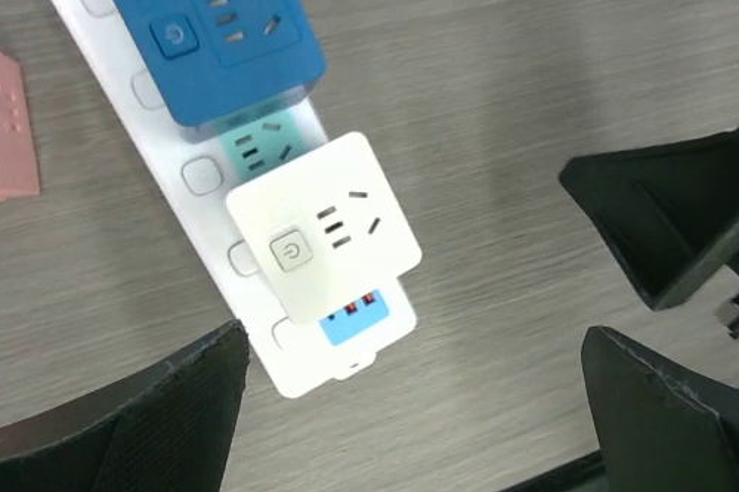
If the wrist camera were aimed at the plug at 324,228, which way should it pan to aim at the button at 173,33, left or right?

Left.

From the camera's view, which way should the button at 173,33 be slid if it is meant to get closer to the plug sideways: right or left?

Right.

